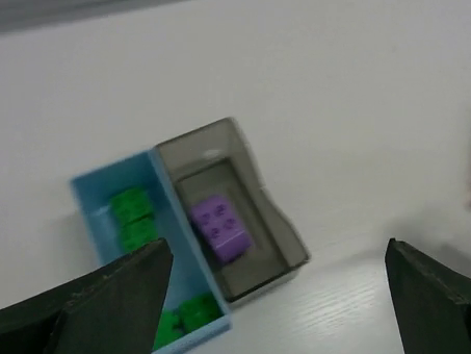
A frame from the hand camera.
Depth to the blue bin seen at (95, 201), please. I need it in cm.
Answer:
38.6 centimetres
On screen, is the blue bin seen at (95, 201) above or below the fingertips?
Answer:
above
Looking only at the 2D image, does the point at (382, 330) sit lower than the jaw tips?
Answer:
yes
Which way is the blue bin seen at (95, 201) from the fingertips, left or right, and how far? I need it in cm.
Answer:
18.2 centimetres left
